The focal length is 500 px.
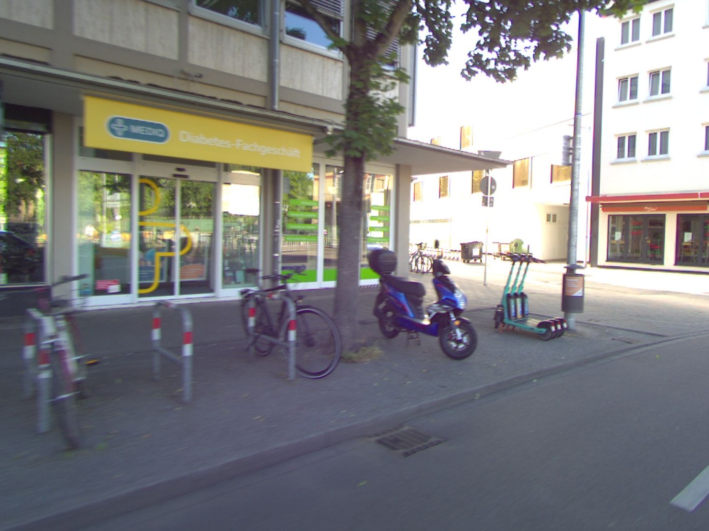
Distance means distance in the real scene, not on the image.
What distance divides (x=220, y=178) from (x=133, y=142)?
2582 millimetres

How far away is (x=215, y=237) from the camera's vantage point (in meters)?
9.67

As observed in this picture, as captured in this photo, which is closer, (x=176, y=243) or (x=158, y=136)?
(x=158, y=136)

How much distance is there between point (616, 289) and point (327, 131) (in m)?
12.5

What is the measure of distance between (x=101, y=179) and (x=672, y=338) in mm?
12799

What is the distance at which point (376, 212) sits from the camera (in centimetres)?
1201

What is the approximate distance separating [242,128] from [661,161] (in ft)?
73.9

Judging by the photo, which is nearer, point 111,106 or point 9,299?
point 111,106

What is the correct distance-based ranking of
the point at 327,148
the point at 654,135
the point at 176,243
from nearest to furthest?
the point at 327,148 < the point at 176,243 < the point at 654,135

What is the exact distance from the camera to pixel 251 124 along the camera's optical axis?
8.10 metres

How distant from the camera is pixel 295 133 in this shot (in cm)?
860

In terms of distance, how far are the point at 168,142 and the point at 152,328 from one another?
99.6 inches

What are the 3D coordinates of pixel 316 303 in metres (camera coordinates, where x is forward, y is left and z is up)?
(5.14, 0.38, -0.37)

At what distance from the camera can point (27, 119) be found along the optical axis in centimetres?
747

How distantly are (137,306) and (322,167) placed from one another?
704 centimetres

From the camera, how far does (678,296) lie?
41.6 ft

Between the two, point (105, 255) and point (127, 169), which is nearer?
point (127, 169)

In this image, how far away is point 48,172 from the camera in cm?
779

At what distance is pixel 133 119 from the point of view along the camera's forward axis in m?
7.02

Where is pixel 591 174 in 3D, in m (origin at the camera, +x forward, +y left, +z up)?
(25.80, -12.50, 4.60)

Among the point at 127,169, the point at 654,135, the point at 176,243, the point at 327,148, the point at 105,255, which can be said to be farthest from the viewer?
the point at 654,135

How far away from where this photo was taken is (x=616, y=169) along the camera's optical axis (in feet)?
81.6

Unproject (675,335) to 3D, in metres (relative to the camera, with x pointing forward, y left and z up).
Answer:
(7.48, -4.89, -1.03)
